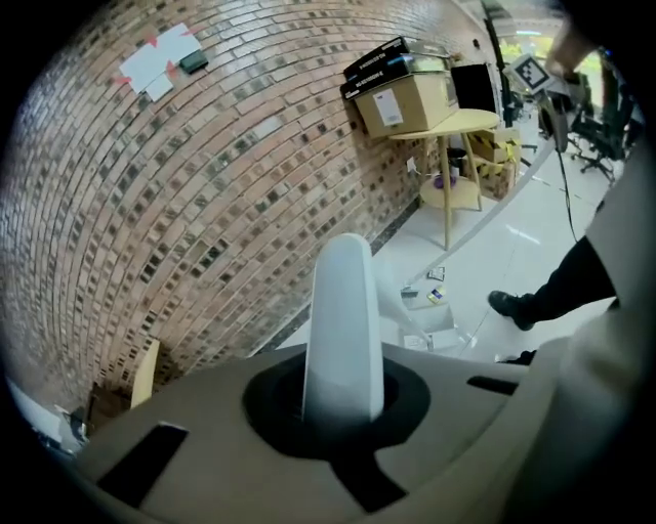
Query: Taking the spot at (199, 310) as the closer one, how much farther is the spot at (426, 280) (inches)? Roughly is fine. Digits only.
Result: 7
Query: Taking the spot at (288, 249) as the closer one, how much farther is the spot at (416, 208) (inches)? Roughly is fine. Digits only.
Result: 16
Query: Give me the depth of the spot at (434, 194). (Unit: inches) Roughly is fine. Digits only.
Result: 33
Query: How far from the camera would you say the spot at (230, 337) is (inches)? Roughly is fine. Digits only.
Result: 32
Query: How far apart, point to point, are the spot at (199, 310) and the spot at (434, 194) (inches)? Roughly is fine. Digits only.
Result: 59
